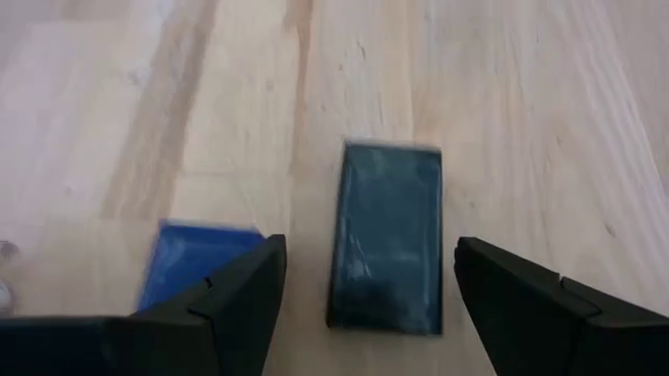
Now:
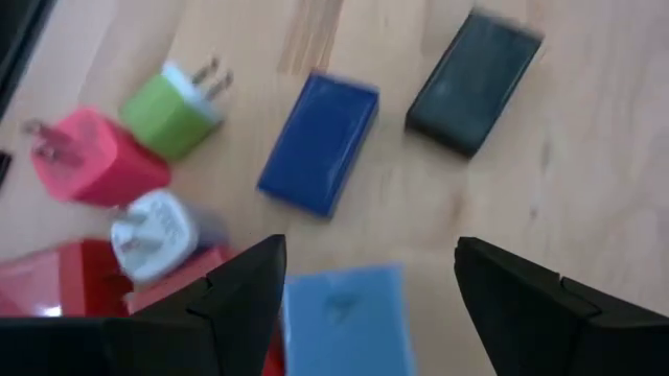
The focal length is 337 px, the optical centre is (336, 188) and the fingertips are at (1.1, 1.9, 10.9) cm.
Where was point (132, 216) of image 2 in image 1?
out of view
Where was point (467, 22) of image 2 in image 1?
[348, 156]
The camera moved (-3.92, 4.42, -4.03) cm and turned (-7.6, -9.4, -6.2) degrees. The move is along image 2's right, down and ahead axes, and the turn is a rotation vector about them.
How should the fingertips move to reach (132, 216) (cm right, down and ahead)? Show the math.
Same point in image 1: out of view, so can't triangulate
Depth by eye ≈ 13.1 cm
Right of the camera = (x - centre x) × depth / focal length = (132 - 336) × 13.1 / 337 = -7.9 cm
Down from the camera = (y - centre y) × depth / focal length = (216 - 188) × 13.1 / 337 = 1.1 cm
From the fingertips = (right, down, depth) - fingertips = (-7.9, 1.1, 13.1) - (1.1, 1.9, 10.9) = (-9.0, -0.8, 2.2) cm
Between the fingers? no
